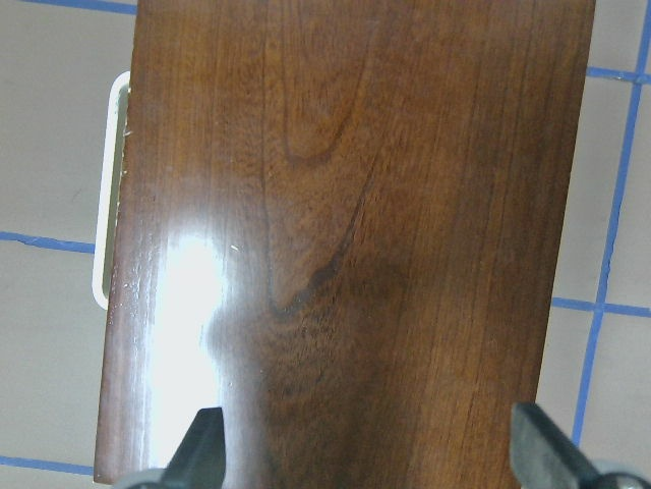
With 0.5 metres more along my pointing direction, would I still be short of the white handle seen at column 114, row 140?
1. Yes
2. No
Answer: 2
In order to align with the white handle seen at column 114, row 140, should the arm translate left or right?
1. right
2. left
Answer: 2
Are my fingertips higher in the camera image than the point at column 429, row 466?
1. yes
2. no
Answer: 1
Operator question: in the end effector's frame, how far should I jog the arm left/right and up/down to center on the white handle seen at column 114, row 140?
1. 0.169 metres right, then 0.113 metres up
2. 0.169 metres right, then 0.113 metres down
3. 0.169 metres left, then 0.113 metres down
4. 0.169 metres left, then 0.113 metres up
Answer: 4
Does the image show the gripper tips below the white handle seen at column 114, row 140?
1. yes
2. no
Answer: 1
